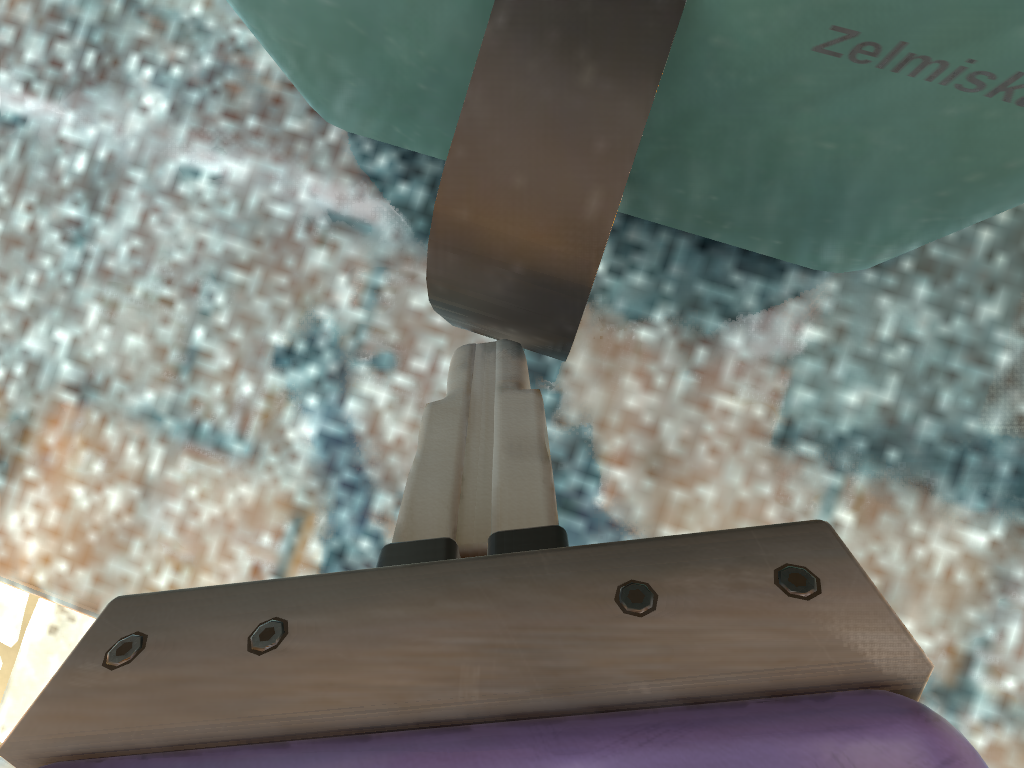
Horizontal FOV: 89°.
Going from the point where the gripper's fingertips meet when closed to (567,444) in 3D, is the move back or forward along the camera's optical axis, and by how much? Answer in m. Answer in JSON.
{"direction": "forward", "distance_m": 0.087}

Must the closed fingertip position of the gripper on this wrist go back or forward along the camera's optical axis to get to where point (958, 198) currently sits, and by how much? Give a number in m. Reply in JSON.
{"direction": "back", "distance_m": 0.018}

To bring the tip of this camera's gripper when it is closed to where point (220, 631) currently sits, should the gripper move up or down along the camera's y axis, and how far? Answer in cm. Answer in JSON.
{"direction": "down", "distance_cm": 3.0}

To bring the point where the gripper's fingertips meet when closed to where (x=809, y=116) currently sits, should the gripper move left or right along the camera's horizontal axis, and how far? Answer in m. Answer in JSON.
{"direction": "right", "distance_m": 0.076}

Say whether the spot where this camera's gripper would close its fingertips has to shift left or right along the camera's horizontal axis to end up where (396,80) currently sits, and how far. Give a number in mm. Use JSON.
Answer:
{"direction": "left", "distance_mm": 32}

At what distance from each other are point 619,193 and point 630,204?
0.360ft

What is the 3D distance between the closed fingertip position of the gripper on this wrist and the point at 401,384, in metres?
0.10

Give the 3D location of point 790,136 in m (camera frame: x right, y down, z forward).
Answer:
(0.071, -0.063, 0.133)

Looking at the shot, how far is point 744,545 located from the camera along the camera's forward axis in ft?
0.20

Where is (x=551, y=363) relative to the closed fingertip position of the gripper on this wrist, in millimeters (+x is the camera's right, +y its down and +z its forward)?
(24, -9, 89)

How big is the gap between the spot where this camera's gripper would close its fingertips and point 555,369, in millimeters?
92

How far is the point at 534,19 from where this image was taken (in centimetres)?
10.2

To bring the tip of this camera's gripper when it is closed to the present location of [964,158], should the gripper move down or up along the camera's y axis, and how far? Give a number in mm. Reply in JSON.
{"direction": "up", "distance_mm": 52}

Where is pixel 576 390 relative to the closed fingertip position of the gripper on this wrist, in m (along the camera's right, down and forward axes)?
(0.035, 0.003, 0.087)

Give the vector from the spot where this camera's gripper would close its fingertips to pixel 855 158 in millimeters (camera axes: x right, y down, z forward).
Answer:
(94, -58, -20)

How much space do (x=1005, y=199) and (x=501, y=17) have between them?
13.4 cm

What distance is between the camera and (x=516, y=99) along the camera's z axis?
10.3 centimetres

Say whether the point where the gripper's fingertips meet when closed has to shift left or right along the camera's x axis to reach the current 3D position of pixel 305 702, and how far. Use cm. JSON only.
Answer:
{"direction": "left", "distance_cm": 1.6}

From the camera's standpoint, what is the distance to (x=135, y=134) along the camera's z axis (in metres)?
0.26
